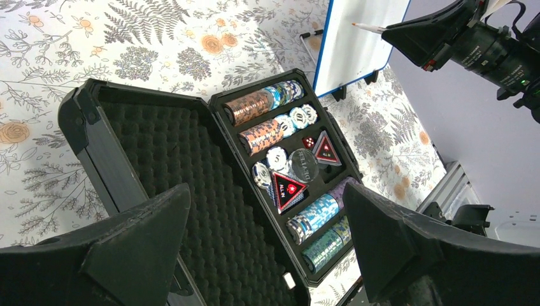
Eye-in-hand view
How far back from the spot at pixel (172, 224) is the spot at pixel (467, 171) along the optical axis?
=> 70.7 cm.
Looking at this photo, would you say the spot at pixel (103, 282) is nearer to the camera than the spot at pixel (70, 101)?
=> Yes.
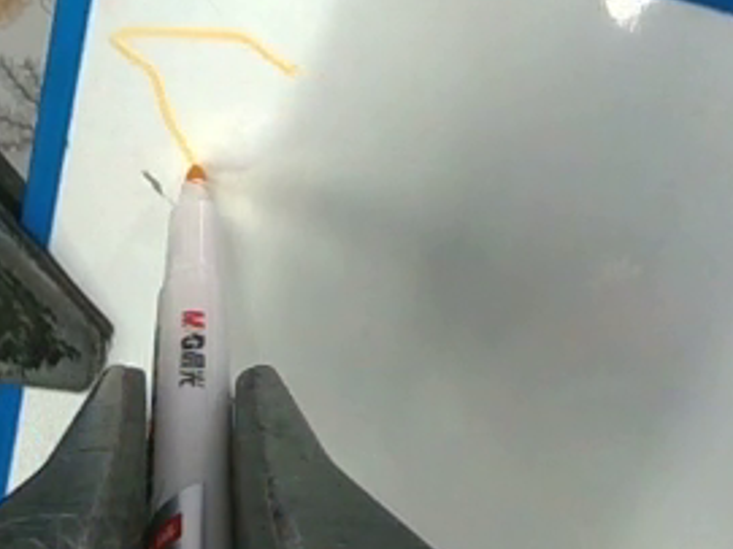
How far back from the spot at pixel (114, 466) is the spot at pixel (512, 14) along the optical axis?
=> 7.0 cm.
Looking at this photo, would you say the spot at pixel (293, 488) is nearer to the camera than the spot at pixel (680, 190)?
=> Yes.
